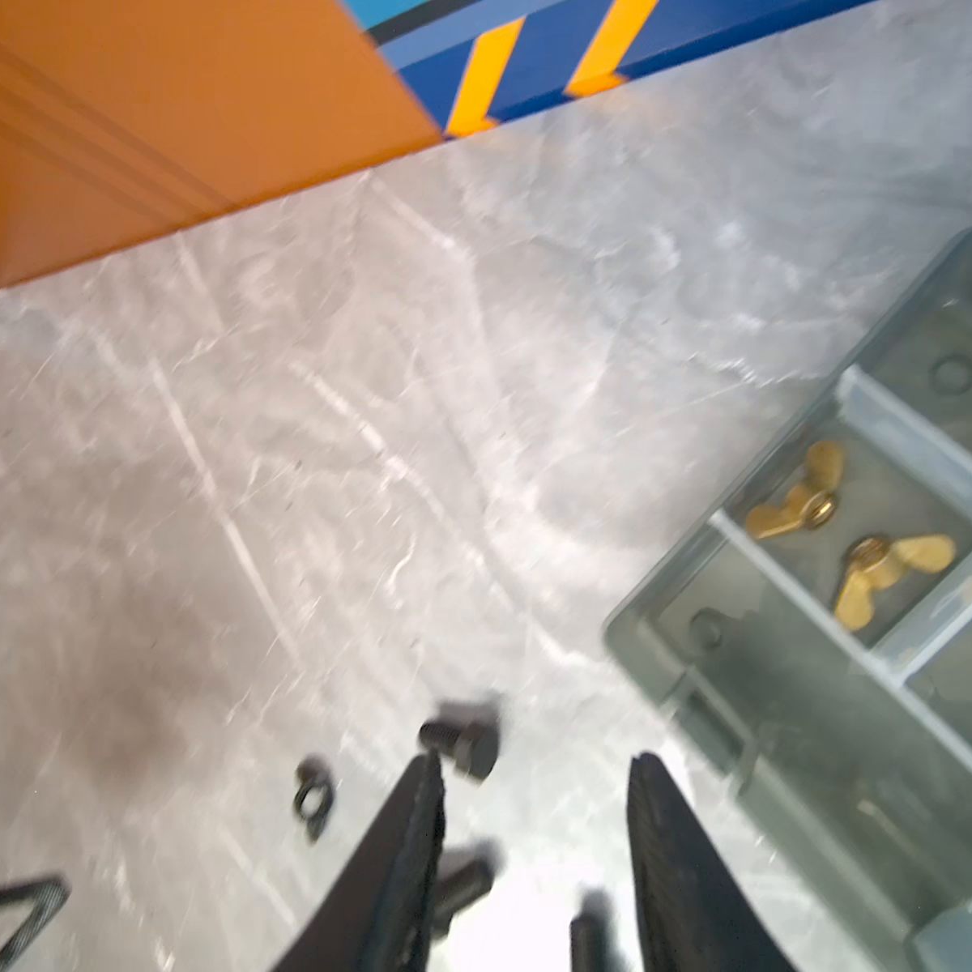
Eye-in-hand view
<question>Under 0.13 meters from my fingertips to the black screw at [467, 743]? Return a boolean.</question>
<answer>False</answer>
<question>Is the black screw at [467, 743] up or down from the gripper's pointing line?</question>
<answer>Down</answer>
